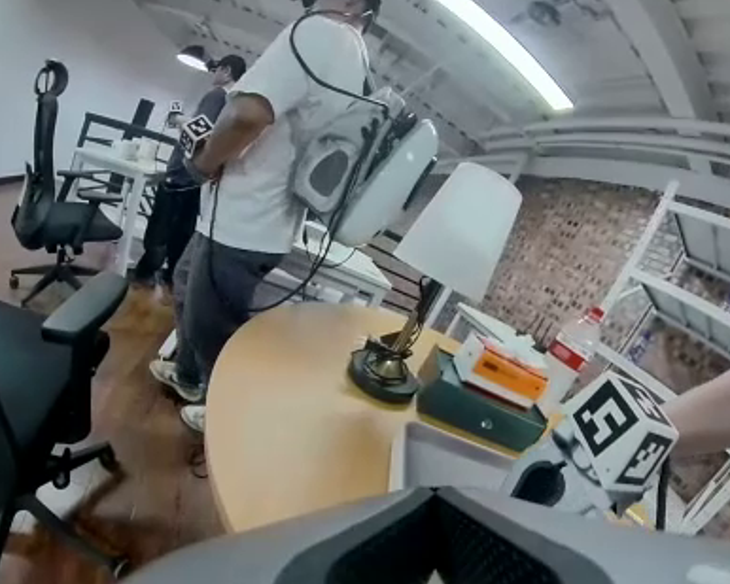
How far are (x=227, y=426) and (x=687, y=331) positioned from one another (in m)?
2.108

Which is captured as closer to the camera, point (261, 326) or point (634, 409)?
point (634, 409)

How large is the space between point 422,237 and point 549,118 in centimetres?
315.9

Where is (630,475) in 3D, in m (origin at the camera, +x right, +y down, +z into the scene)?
(0.206, 0.138, 0.131)

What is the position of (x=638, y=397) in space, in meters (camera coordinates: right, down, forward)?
(0.223, 0.079, 0.156)

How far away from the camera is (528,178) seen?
286.2 centimetres

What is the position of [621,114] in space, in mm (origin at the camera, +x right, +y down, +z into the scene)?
(1866, -1536, 1568)

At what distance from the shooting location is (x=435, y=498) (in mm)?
82

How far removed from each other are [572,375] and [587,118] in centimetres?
257.4

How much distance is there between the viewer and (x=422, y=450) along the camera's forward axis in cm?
32.7

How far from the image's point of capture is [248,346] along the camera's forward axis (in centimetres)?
42.2

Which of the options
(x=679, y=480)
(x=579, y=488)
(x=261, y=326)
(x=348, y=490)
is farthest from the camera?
(x=679, y=480)

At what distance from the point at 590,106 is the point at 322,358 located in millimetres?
2974

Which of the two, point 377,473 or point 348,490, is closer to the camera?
point 348,490

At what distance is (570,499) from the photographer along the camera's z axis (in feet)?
0.554

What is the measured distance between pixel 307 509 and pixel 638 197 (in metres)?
2.750

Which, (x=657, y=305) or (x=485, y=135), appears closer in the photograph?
(x=657, y=305)

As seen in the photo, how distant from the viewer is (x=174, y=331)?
4.804 ft

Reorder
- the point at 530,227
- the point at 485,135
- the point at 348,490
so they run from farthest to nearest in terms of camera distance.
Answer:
1. the point at 485,135
2. the point at 530,227
3. the point at 348,490

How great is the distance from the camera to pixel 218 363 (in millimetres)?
356

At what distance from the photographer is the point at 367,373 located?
0.448m

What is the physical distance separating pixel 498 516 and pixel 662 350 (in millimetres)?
2002

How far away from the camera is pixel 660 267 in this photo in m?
1.296
